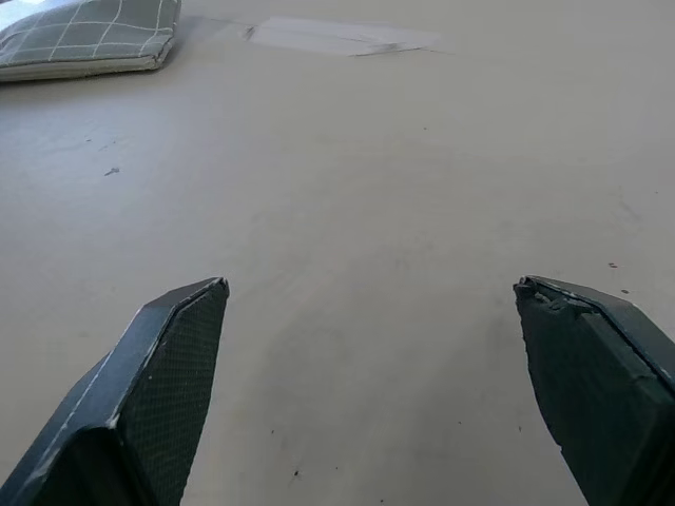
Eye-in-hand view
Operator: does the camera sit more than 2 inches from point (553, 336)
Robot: yes
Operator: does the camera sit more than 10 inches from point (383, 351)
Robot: no
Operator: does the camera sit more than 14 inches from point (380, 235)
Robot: no
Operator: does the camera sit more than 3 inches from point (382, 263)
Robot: yes
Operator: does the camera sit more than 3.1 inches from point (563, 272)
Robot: yes
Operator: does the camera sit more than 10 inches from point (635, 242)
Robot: no
